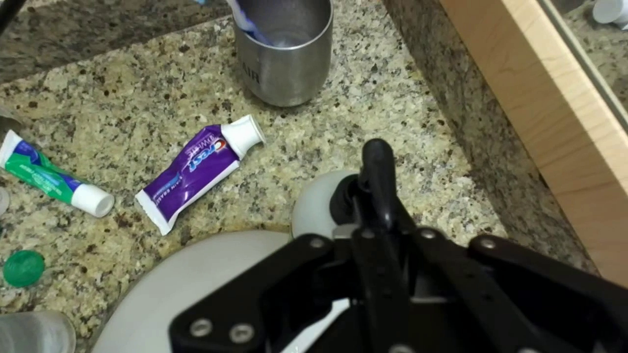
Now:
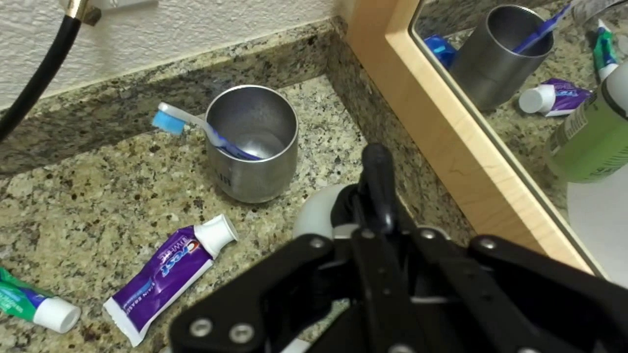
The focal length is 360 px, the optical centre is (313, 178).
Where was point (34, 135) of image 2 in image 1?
[64, 23]
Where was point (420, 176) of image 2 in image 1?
[464, 83]
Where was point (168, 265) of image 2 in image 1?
[195, 161]
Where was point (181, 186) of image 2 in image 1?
[210, 87]
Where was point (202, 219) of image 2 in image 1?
[230, 121]
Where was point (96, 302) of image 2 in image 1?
[129, 193]
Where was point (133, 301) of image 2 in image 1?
[162, 193]
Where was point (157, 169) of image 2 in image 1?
[186, 69]
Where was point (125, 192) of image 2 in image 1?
[155, 91]
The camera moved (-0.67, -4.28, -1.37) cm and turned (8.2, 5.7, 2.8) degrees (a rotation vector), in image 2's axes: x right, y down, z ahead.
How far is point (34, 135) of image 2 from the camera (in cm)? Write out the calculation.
Same point in image 1: (64, 23)
Lens distortion: small
With the camera's turn undone = (64, 23) rotated by (-8.2, -5.7, -2.8) degrees = (15, 85)
Shift in y = 85 - 135 = -50 px
Pixels from centre = 85 - 178 = -93 px
Depth = (focal length * move down - pixels from centre * move ahead) / shift = (360 * (-4.28) - (-93) * (-1.37)) / (-50) = (-1540.8 - 127.41) / (-50) = -1668.21 / (-50) = 33.4 cm
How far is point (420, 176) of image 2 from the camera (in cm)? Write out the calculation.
Same point in image 1: (464, 83)
Lens distortion: small
With the camera's turn undone = (464, 83) rotated by (-8.2, -5.7, -2.8) degrees = (417, 133)
Shift in y = 133 - 176 = -43 px
Pixels from centre = 133 - 178 = -45 px
Depth = (focal length * move down - pixels from centre * move ahead) / shift = (360 * (-4.28) - (-45) * (-1.37)) / (-43) = (-1540.8 - 61.65) / (-43) = -1602.45 / (-43) = 37.3 cm
